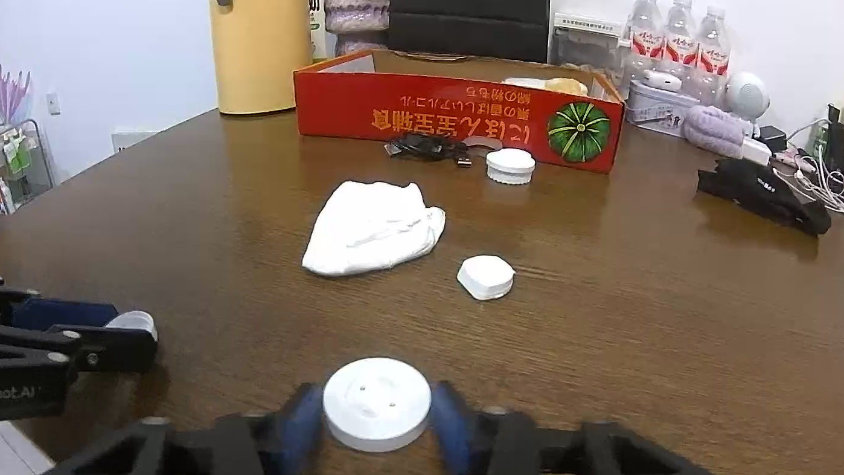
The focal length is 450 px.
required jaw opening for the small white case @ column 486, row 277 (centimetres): 2.9
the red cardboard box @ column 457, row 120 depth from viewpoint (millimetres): 392
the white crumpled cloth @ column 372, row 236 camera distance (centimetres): 25.4
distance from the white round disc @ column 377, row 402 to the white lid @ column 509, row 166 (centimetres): 25.1
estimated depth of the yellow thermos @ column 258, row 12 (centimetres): 47.3
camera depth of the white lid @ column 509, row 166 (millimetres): 335
